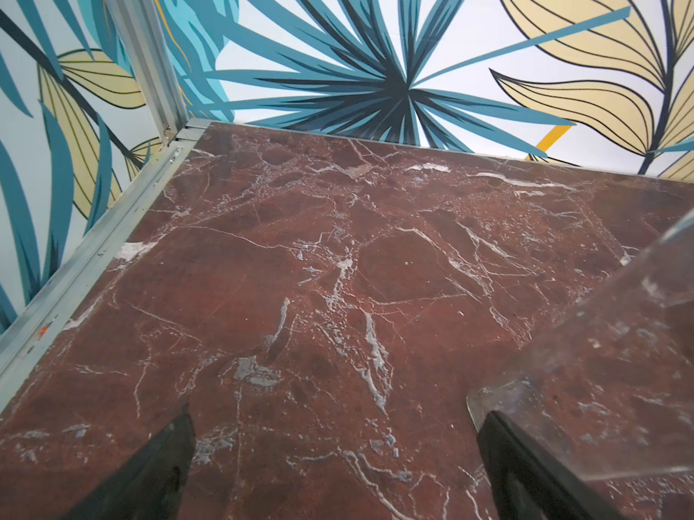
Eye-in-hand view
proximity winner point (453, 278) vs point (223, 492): point (223, 492)
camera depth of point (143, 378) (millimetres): 186
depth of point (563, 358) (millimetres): 225
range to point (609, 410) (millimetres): 205
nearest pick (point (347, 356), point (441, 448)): point (441, 448)
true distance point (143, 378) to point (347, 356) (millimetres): 135
